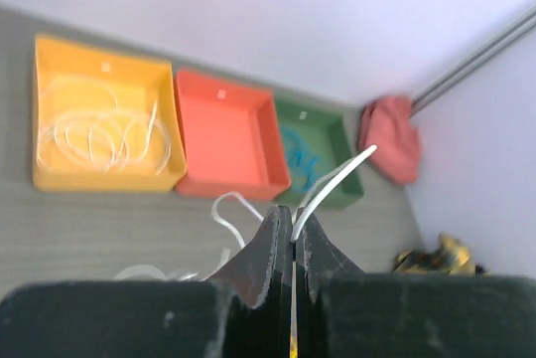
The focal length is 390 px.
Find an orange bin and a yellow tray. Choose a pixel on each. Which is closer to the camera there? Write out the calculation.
Orange bin: at (230, 132), depth ≈ 71.4 cm
Yellow tray: at (91, 89), depth ≈ 58.4 cm
Depths: 58.4 < 71.4
Closer to the camera: yellow tray
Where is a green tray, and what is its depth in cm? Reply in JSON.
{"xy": [314, 132], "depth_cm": 85.5}
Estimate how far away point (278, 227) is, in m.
0.12
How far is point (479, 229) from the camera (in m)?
0.86
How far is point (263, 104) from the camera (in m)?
0.75
